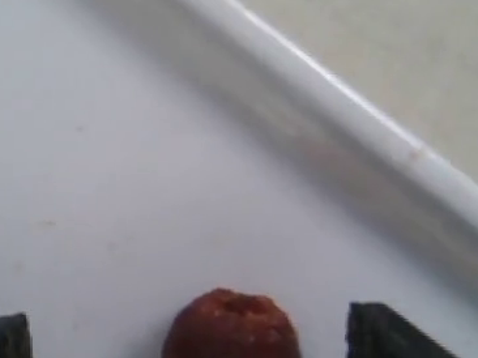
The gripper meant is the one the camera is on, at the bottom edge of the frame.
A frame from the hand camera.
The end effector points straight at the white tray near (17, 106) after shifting 3.7 centimetres left and 3.8 centimetres up.
